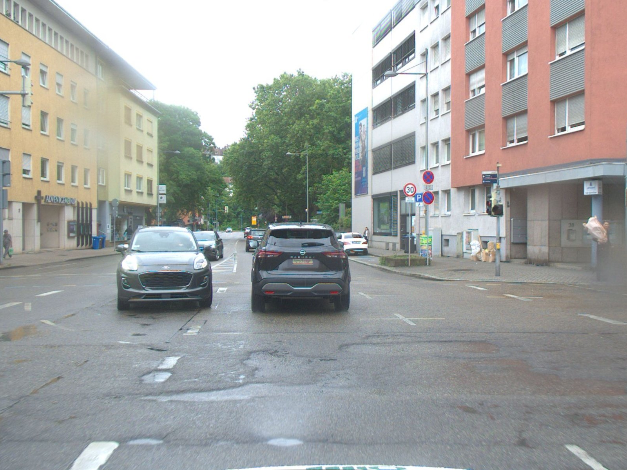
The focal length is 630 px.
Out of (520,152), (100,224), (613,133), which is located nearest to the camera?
(613,133)

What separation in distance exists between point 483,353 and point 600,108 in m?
17.4

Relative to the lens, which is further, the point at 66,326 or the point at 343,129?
the point at 343,129

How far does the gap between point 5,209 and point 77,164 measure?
10.8 metres

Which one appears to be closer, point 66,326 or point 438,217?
point 66,326

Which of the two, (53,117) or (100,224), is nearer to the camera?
(53,117)

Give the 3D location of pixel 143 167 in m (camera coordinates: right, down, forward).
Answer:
(-16.46, -6.20, 61.59)

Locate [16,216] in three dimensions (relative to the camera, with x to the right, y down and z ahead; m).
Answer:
(-17.72, -1.03, 38.00)

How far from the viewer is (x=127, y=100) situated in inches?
2237

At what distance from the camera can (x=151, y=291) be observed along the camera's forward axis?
11743 mm

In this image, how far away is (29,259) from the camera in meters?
34.1

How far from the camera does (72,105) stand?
46497mm

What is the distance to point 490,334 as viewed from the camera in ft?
30.0

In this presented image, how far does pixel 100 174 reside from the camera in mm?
52948

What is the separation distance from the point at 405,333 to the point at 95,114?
47264 millimetres

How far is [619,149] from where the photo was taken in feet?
72.4

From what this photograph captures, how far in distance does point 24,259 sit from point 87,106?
64.0 ft

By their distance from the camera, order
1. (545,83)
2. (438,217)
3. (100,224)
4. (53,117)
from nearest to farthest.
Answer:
(545,83) < (438,217) < (53,117) < (100,224)

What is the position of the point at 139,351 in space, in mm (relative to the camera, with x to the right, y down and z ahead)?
(-2112, 1351, 7740)

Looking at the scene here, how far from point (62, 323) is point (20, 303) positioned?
3.32 metres

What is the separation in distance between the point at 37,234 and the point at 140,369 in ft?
123

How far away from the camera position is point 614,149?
22070mm

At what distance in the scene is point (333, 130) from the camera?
7418 centimetres
